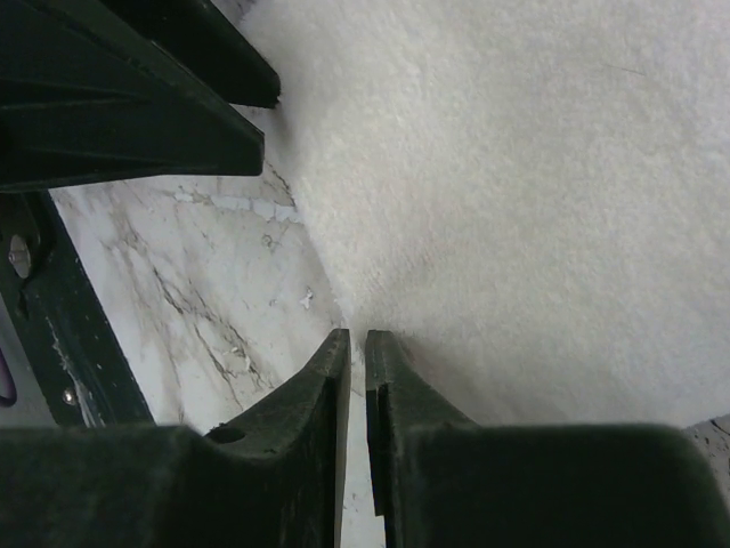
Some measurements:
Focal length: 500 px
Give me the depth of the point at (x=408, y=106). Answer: Approximately 5.5 in.
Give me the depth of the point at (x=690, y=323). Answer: Approximately 4.1 in.
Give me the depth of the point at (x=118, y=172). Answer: Approximately 5.7 in.
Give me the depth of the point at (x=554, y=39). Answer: Approximately 4.4 in.
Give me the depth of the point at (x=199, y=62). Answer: Approximately 6.4 in.
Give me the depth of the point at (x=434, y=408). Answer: Approximately 3.3 in.
